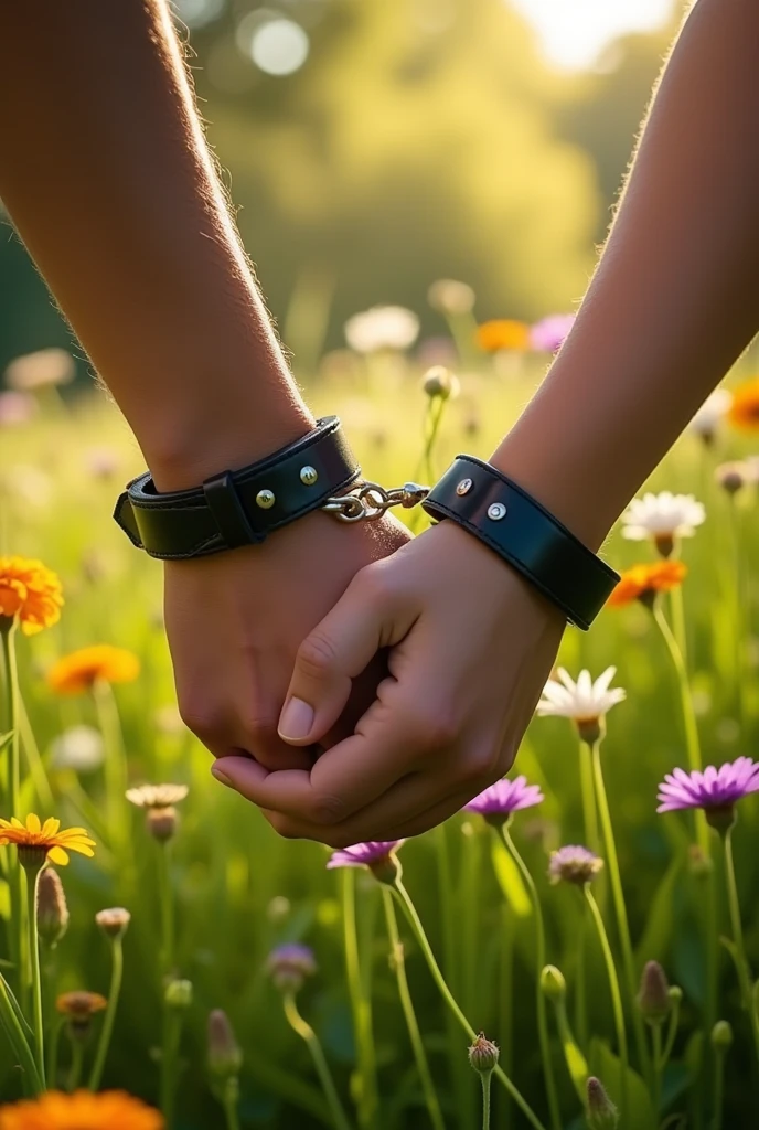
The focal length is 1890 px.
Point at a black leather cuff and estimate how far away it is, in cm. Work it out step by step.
Position in the image: (239, 500)
Edges: (129, 537), (352, 459)
Apparent size = √((352 - 129)² + (537 - 459)²) = 236 px
True size ≈ 7.2 cm
Distance = focal length · true size / apparent size = 1890 · 7.2 / 236 = 57.7 cm
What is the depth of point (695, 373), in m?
0.550
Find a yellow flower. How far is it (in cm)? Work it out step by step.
Position in the image: (93, 668)
Edges: (47, 678), (138, 659)
Apparent size = √((138 - 47)² + (678 - 659)²) = 93 px
True size ≈ 3.9 cm
Distance = focal length · true size / apparent size = 1890 · 3.9 / 93 = 79.3 cm
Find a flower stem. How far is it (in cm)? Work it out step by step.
Position in the image: (619, 904)
Edges: (595, 744), (647, 1074)
Apparent size = √((647 - 595)² + (1074 - 744)²) = 334 px
True size ≈ 10.9 cm
Distance = focal length · true size / apparent size = 1890 · 10.9 / 334 = 61.7 cm
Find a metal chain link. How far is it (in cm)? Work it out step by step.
Position in the image: (373, 501)
Edges: (322, 509), (428, 490)
Apparent size = √((428 - 322)² + (509 - 490)²) = 108 px
True size ≈ 3.4 cm
Distance = focal length · true size / apparent size = 1890 · 3.4 / 108 = 59.5 cm
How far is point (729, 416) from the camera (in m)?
0.952
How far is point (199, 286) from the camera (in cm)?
56.9
